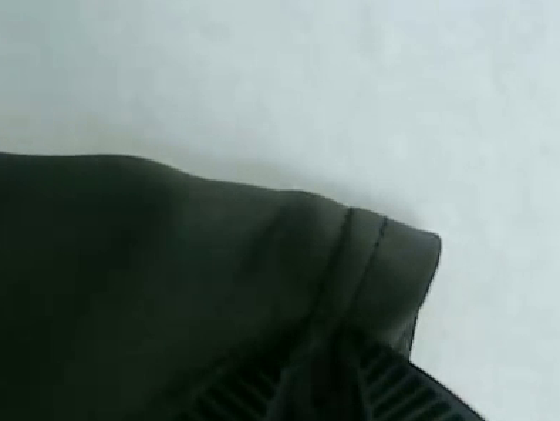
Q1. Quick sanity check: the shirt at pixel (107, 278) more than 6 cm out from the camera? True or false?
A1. True

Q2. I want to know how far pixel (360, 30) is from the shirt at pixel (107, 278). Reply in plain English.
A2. The distance separating pixel (360, 30) and the shirt at pixel (107, 278) is roughly 7.0 cm.

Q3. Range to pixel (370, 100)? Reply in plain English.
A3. From the lens, pixel (370, 100) is about 12.8 cm away.

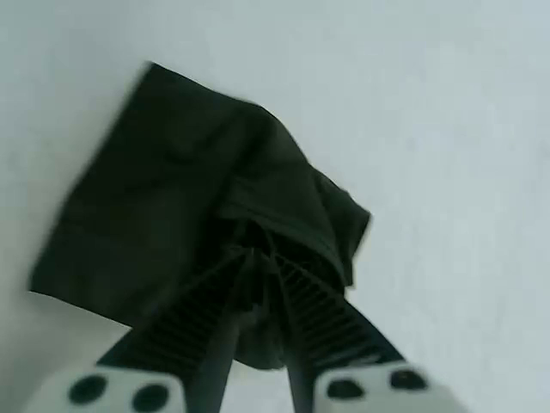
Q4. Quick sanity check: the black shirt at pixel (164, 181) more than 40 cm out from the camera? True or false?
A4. False

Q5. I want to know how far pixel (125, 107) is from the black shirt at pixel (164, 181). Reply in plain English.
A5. The distance separating pixel (125, 107) and the black shirt at pixel (164, 181) is roughly 5.8 cm.

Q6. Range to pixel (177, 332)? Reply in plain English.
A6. From the lens, pixel (177, 332) is about 9.2 cm away.

